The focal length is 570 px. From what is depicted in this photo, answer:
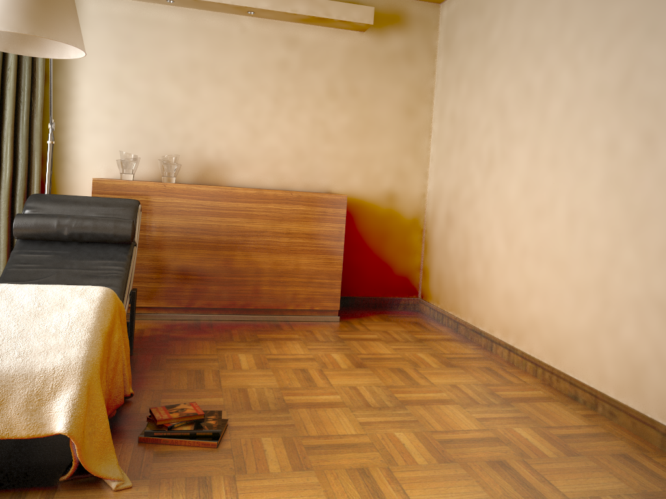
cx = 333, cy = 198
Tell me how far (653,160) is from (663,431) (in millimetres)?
1087

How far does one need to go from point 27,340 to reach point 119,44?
280cm

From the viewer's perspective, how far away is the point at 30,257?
9.26 feet

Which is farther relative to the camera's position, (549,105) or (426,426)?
(549,105)

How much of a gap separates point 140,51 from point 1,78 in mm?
914

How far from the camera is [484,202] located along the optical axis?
3.75m

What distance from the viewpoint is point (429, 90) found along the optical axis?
15.2 ft

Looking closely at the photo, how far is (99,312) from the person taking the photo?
1953 millimetres

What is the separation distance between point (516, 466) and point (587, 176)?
1.43m

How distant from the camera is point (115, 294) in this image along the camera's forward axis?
2203 mm

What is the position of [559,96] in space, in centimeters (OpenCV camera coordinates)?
(120, -54, 305)

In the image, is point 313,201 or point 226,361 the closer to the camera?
point 226,361

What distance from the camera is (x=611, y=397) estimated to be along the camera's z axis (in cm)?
255

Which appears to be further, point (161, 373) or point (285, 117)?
point (285, 117)

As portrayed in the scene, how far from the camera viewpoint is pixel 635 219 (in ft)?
8.14

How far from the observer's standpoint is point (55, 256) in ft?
9.38

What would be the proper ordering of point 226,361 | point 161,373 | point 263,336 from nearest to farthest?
point 161,373
point 226,361
point 263,336

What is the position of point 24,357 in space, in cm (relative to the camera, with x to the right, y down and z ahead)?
(-91, 47, 169)

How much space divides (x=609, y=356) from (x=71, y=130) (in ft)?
11.7

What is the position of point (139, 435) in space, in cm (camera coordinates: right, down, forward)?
(-70, 86, 208)

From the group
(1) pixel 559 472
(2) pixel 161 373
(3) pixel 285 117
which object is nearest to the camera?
(1) pixel 559 472

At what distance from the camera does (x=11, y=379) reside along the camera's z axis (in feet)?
5.38

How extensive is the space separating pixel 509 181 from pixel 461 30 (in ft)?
4.50
